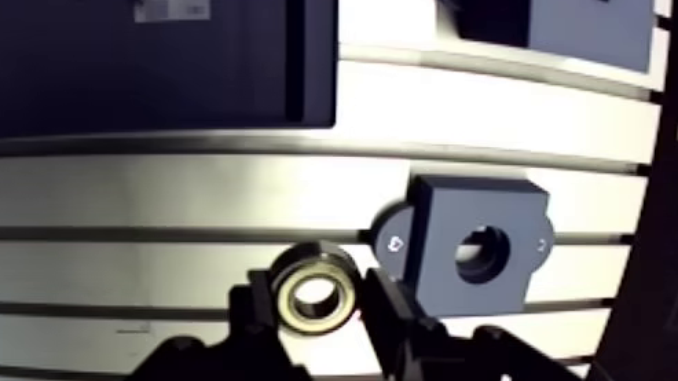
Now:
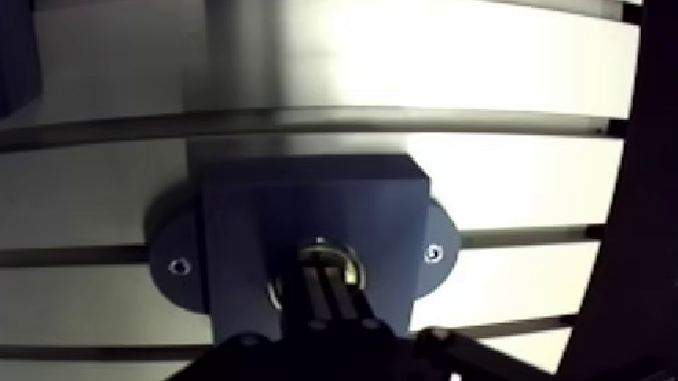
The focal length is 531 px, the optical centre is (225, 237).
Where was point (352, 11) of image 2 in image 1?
[508, 90]
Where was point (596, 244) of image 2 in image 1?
[627, 248]
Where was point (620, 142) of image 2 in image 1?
[645, 179]
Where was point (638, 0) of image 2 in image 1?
[661, 89]
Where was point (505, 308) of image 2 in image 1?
[571, 289]
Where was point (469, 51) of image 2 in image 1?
[565, 119]
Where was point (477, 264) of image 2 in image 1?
[560, 255]
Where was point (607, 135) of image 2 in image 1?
[637, 175]
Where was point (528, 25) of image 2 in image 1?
[598, 104]
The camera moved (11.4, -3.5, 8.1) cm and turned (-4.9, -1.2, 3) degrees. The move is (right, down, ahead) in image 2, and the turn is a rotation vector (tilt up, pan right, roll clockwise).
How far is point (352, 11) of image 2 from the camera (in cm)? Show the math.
Match in image 1: (508, 90)
Lens distortion: too large to triangulate
Depth by eye ≈ 15.9 cm
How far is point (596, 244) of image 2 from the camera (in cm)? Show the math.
Match in image 1: (627, 248)
Lens distortion: too large to triangulate
Depth by eye ≈ 20.1 cm
